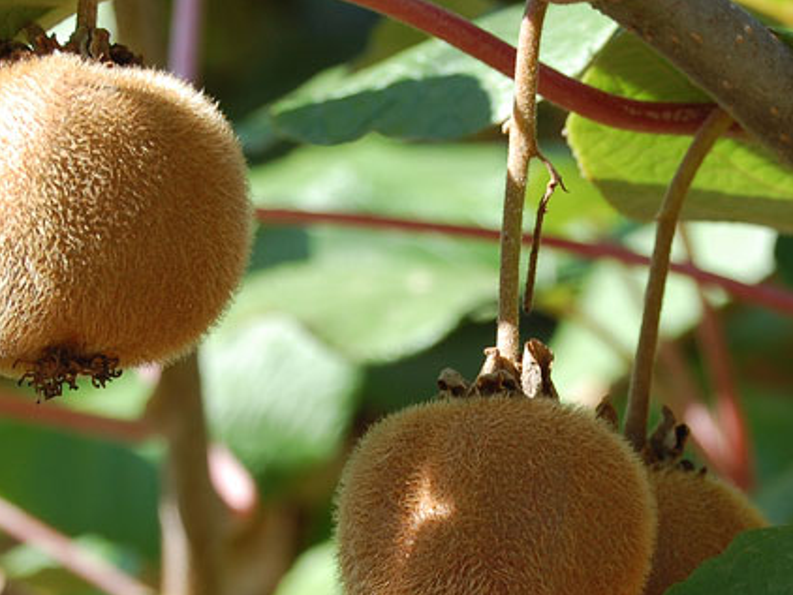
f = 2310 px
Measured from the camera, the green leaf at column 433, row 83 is 41.9 cm away.
